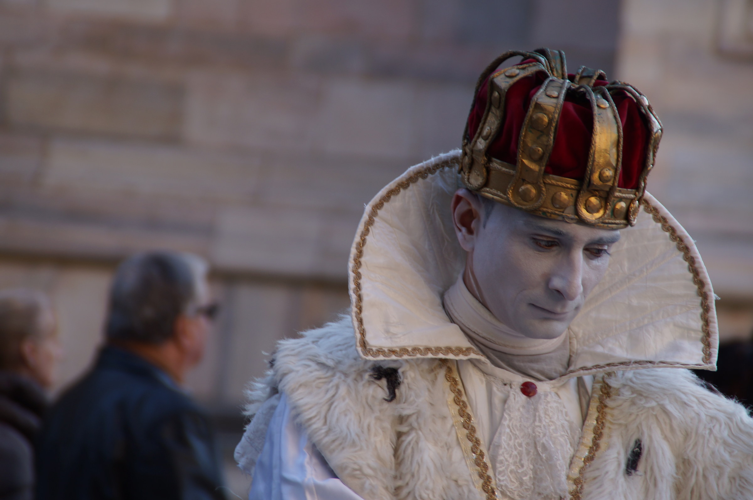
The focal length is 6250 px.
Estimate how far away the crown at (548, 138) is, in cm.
658.0
